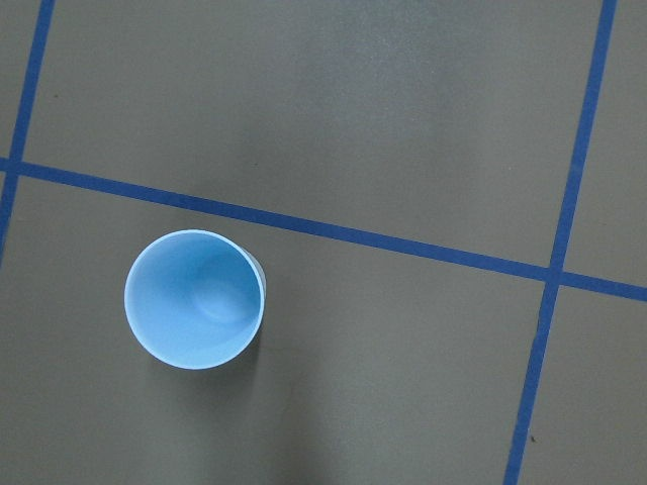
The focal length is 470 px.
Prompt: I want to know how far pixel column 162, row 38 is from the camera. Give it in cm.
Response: Approx. 33.7 cm

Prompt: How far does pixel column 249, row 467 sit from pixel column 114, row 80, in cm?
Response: Approx. 29.8 cm

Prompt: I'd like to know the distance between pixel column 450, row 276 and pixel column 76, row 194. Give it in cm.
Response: Approx. 27.8 cm

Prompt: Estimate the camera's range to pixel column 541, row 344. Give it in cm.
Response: Approx. 33.6 cm

